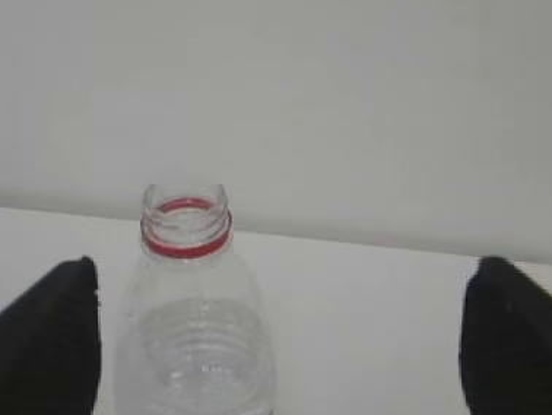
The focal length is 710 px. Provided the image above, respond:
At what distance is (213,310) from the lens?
0.246 meters

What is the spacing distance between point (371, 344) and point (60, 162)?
0.269 m

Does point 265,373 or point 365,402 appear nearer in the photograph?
point 265,373

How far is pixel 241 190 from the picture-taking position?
1.789 ft

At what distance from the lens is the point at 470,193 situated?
52.2cm

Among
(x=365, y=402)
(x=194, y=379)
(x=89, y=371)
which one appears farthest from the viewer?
(x=365, y=402)

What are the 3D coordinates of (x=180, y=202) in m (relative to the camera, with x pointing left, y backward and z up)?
(0.031, -0.231, 0.002)

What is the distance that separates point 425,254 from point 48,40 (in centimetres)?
31.1

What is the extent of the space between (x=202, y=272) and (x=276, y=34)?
0.876ft

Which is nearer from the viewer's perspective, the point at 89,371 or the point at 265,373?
the point at 89,371

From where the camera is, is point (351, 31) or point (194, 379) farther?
point (351, 31)

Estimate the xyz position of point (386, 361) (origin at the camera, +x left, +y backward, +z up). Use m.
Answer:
(-0.068, -0.455, -0.094)

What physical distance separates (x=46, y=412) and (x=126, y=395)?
0.173 m

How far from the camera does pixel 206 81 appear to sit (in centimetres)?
49.1

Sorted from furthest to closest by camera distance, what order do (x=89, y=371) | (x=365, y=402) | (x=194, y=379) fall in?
(x=365, y=402), (x=194, y=379), (x=89, y=371)

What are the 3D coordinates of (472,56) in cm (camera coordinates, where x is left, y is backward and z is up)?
(-12.7, -45.6, 9.8)

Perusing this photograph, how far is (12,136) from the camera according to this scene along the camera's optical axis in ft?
1.773

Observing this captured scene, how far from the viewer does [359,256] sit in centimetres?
53.7

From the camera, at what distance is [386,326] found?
0.480 m

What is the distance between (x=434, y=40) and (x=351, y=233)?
17.1 centimetres

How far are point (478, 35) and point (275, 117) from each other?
0.485 feet

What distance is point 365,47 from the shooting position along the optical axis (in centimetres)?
46.1

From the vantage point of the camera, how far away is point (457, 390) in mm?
439
